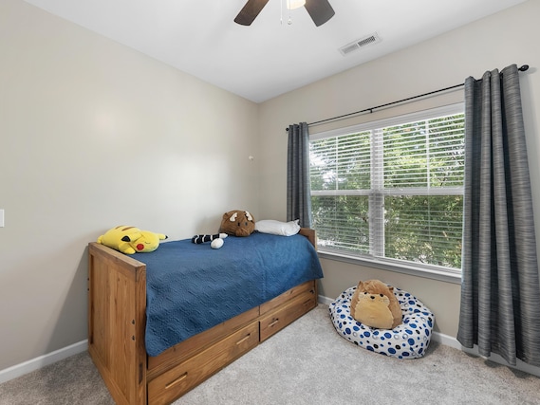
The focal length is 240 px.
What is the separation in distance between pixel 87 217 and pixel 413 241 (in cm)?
269

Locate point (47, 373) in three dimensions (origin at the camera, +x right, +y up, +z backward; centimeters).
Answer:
(-146, -112, -151)

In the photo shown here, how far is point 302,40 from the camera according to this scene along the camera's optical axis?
6.64ft

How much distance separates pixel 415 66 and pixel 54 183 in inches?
118

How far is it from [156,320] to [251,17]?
183 cm

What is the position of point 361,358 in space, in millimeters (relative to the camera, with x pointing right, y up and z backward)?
(648, -1117, -1779)

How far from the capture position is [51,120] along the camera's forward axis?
1.61 meters

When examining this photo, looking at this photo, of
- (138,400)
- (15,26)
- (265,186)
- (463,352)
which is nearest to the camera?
(138,400)

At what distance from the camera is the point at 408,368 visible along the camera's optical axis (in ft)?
5.52

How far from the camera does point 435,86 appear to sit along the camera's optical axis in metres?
2.06

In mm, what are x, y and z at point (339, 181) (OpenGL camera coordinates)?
(734, 225, -2642)

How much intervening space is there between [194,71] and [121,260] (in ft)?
6.70

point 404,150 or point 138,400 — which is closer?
point 138,400

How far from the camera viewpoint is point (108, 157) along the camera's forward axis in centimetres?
189

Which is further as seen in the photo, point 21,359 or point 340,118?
point 340,118

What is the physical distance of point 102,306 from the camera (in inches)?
60.6

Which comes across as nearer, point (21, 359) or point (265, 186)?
point (21, 359)

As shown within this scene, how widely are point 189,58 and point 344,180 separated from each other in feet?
6.37

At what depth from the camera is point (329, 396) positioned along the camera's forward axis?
141 cm

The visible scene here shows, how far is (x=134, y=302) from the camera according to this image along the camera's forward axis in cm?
113

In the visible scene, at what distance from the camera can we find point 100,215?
184 cm

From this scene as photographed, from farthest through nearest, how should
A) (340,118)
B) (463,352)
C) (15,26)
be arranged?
(340,118), (463,352), (15,26)

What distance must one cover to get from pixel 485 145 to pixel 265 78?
6.60ft
